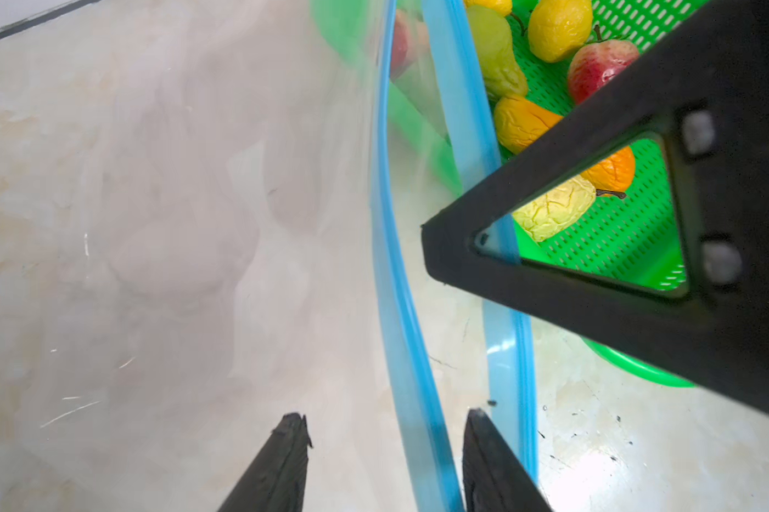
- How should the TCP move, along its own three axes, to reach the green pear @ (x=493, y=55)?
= Right: 99 mm, up: 69 mm, forward: 271 mm
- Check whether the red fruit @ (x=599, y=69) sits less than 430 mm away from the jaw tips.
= Yep
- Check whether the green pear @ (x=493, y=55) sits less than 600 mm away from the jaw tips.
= Yep
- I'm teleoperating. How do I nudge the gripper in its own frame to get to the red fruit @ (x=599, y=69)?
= Right: 191 mm, up: 59 mm, forward: 271 mm
